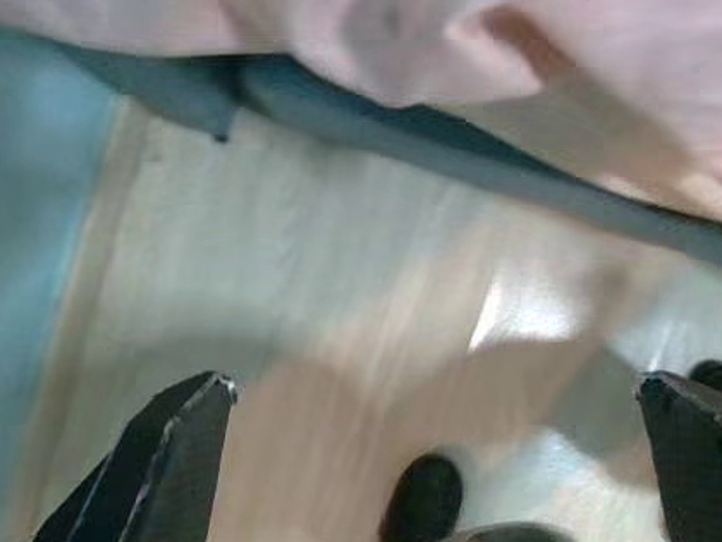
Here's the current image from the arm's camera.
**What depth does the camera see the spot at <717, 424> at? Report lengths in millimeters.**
88 mm

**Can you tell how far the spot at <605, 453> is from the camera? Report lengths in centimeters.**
63.4 cm

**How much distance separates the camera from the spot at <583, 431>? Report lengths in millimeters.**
629 mm

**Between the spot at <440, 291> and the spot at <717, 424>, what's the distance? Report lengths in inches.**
21.6 in

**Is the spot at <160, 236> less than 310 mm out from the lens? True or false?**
false

